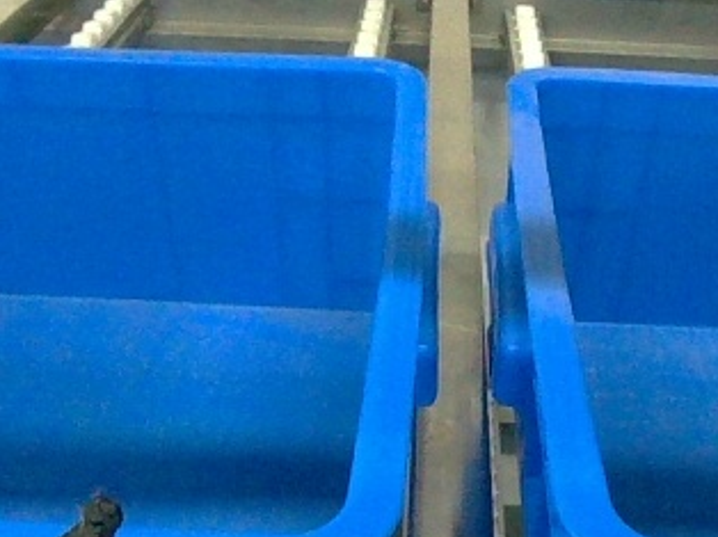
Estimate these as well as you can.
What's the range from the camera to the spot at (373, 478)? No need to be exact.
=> around 24cm
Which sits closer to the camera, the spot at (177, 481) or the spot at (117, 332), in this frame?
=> the spot at (177, 481)
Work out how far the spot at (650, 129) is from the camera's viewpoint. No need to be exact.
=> around 47cm
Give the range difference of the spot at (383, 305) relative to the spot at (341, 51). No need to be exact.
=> around -75cm
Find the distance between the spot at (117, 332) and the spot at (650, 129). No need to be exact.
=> around 32cm
